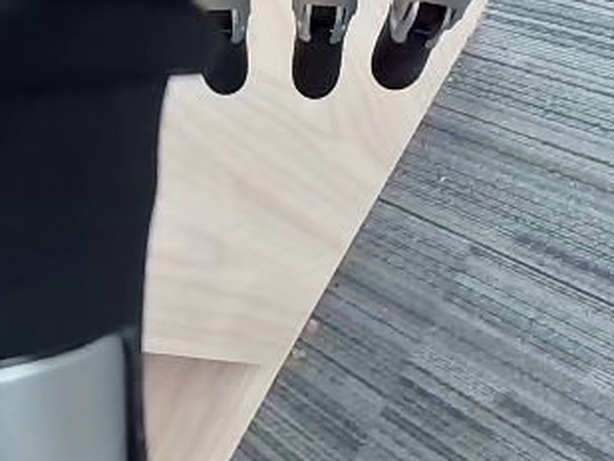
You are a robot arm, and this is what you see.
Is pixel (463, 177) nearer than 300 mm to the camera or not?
nope
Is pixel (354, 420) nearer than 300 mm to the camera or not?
nope
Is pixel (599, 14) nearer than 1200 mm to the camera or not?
yep
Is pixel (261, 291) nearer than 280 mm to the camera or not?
nope
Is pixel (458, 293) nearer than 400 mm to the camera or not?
nope
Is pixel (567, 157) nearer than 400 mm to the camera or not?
nope
